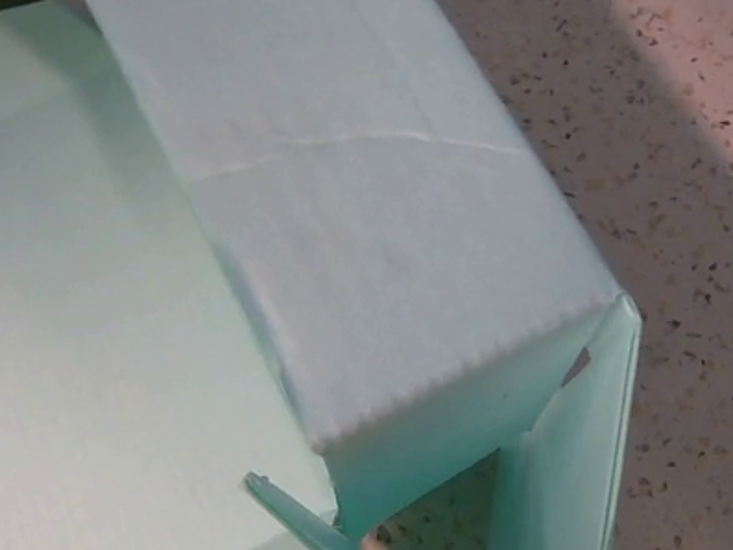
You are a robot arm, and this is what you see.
Estimate how far the spot at pixel (71, 517) lies from the raised wall at (314, 207) in the physical scene. Give it in cm. 13.8
what depth is the spot at pixel (696, 442) at
Give it in cm. 16.4
What's the z-distance of the raised wall at (314, 207) from the camera? Give it in cm. 8.2
When you look at this picture and think about how far things are from the camera, which would you say is nearer, the spot at pixel (34, 229) or the spot at pixel (593, 360)? spot at pixel (593, 360)
Which is the more faraway one, the spot at pixel (451, 233) or the spot at pixel (726, 135)? spot at pixel (726, 135)
Could you tell me how far apart the spot at pixel (272, 148) and the spot at pixel (593, 360) really are? Give it in cm. 4.5
Quick one: depth of the spot at pixel (272, 148)? Give it in cm. 8.5
What's the range from the camera to the spot at pixel (71, 517)? Give it in cm. 18.2
